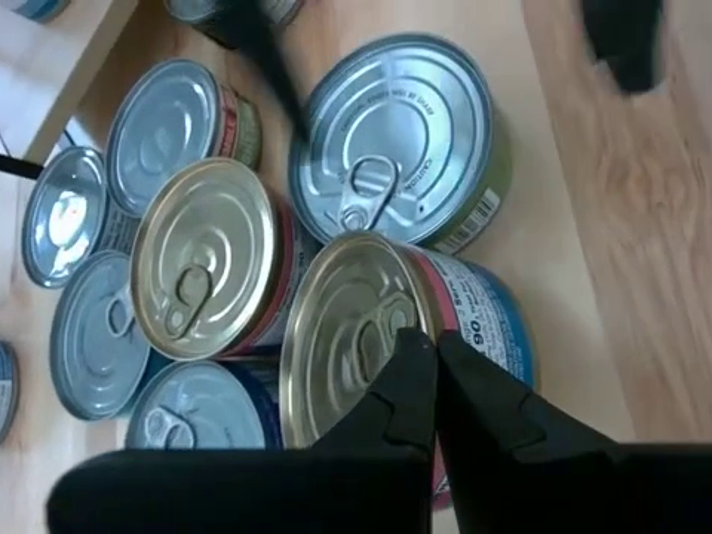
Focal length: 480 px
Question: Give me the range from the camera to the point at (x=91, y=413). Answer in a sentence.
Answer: In this image, the depth of the point at (x=91, y=413) is roughly 24.3cm.

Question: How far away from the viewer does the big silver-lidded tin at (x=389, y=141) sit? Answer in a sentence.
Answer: Judging by eye, the big silver-lidded tin at (x=389, y=141) is 17.9cm from the camera.

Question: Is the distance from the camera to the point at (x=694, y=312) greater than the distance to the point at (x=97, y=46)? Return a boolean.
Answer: false

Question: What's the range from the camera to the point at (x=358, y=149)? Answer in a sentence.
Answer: From where the picture was taken, the point at (x=358, y=149) is about 18.6cm away.

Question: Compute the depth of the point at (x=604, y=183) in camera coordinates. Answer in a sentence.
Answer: The point at (x=604, y=183) lies at roughly 16.5cm from the camera.

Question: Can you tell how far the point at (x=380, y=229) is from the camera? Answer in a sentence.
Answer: In this image, the depth of the point at (x=380, y=229) is roughly 17.3cm.

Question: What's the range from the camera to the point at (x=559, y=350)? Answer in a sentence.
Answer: The range from the camera to the point at (x=559, y=350) is 16.4cm.

